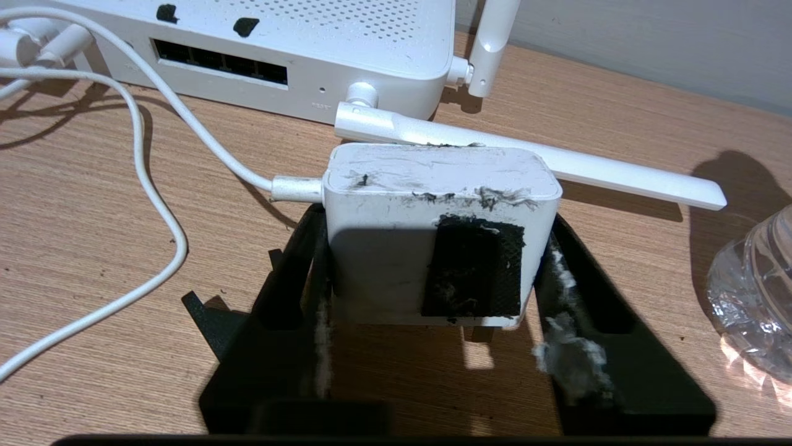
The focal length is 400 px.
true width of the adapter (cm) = 5.6
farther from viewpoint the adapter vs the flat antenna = flat antenna
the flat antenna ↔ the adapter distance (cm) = 9.9
